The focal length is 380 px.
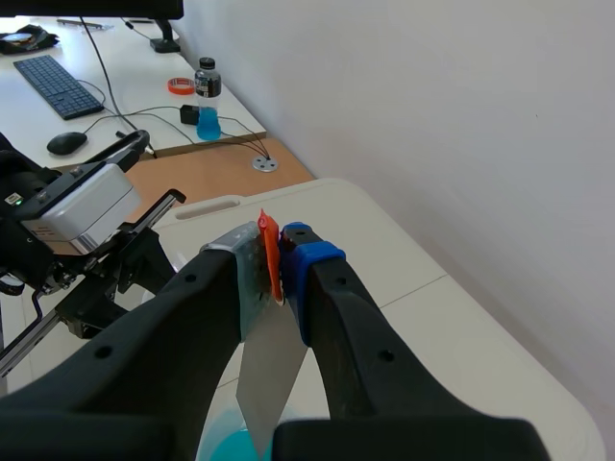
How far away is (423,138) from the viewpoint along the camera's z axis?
2.320 ft

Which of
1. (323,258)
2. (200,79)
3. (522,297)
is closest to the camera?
(323,258)

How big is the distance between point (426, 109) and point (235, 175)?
527mm

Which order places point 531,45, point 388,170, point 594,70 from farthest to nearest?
point 388,170 → point 531,45 → point 594,70

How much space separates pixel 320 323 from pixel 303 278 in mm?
14

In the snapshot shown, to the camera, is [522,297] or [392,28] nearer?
[522,297]

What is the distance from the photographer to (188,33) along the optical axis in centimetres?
149.5

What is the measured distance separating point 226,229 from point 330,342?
0.51 meters

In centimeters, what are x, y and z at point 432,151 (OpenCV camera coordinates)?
(22.3, -14.3, 69.8)

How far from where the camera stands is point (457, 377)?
454mm

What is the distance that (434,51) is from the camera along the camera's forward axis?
2.071 ft

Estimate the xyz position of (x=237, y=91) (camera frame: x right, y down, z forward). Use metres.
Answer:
(-0.259, -0.470, 1.290)

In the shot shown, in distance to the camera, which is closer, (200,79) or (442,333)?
(442,333)

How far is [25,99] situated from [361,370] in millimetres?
1371

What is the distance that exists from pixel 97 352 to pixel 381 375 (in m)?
0.05

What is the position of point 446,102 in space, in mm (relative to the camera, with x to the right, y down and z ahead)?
(229, -216, 643)

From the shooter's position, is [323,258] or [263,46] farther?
[263,46]

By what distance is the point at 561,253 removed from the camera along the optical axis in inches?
21.88

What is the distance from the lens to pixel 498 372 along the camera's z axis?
1.534 feet

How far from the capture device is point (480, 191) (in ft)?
2.10

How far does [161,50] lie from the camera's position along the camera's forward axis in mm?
1444

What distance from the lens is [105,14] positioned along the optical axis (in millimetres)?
1158

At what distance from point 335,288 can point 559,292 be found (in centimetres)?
62.0
